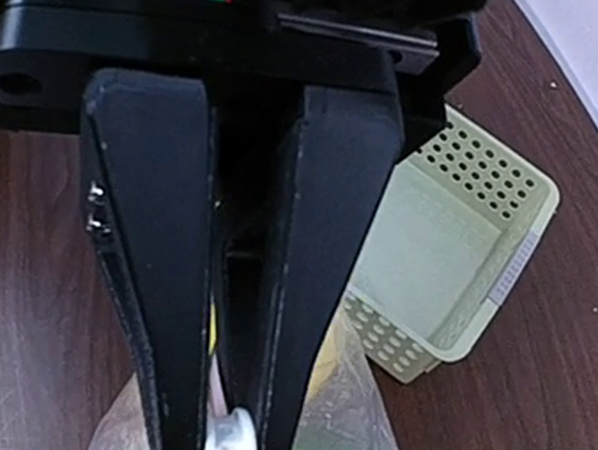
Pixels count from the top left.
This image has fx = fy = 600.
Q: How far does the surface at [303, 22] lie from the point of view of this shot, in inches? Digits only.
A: 4.0
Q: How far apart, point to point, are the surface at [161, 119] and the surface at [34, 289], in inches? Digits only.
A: 16.2
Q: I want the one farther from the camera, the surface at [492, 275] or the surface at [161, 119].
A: surface at [492, 275]
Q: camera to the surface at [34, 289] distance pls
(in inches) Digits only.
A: 17.6
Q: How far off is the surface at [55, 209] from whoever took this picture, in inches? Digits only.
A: 19.3
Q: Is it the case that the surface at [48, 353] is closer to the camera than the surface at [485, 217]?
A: Yes
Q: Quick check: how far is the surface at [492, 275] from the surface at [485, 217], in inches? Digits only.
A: 4.4
